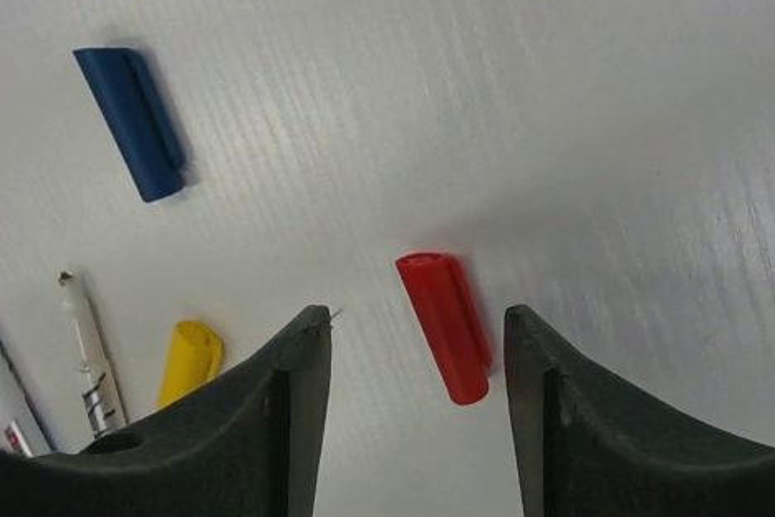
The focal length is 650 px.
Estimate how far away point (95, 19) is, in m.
0.167
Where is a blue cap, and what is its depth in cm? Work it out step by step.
Location: (118, 77)
Opposite edges: (105, 49), (173, 192)
Size in the image = √((173 - 105)² + (192 - 49)²) = 158 px
True size ≈ 3.9 cm
Distance from the camera = focal length × true size / size in the image = 650 × 3.9 / 158 = 16.0 cm
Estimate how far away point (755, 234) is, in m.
0.146
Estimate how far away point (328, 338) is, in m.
0.139
